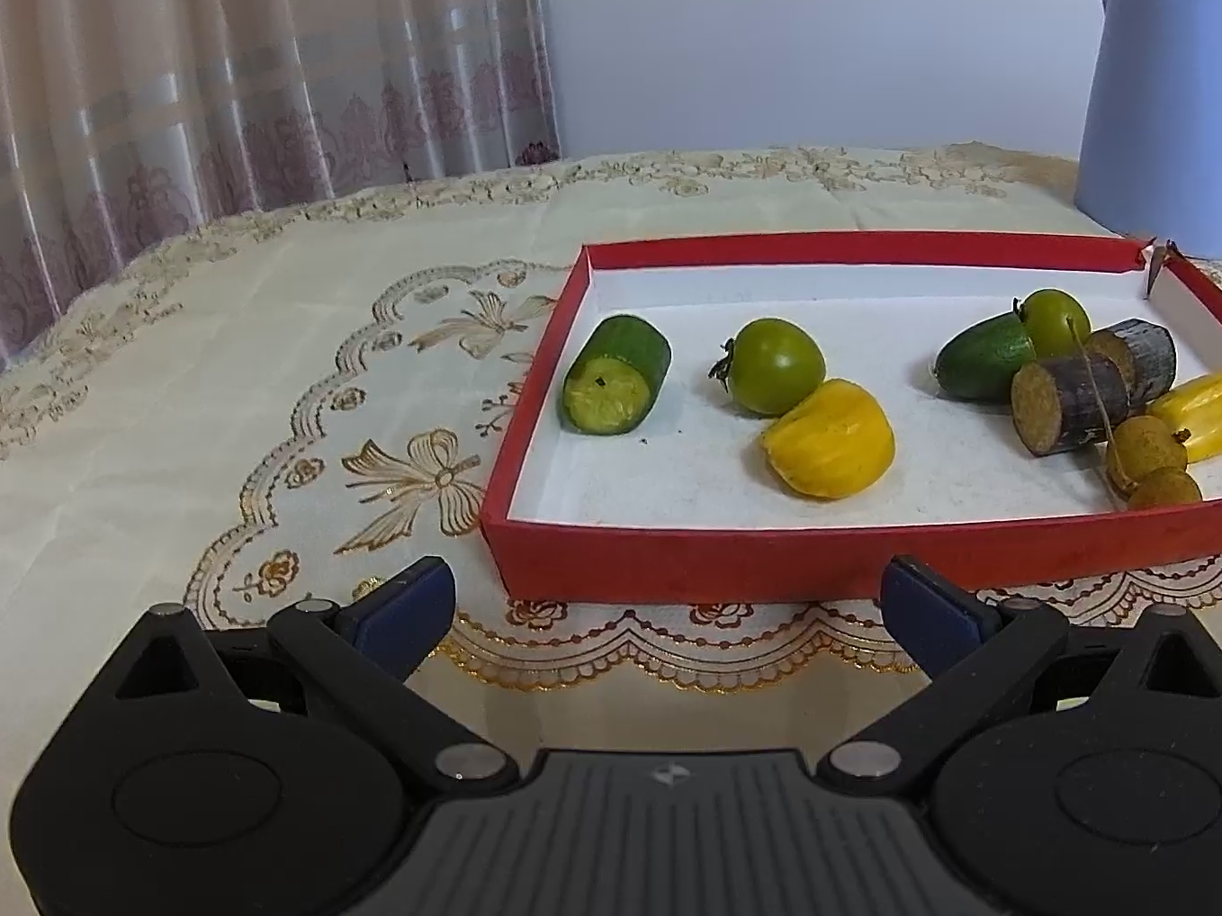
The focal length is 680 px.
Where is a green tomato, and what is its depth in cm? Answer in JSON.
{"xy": [772, 365], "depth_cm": 23.1}
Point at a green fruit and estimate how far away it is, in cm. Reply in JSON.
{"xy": [977, 365], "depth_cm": 23.3}
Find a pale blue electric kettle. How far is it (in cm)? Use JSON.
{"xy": [1177, 166], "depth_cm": 35.4}
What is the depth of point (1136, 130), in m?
0.367
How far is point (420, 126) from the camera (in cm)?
101.6
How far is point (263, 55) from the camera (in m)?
0.708
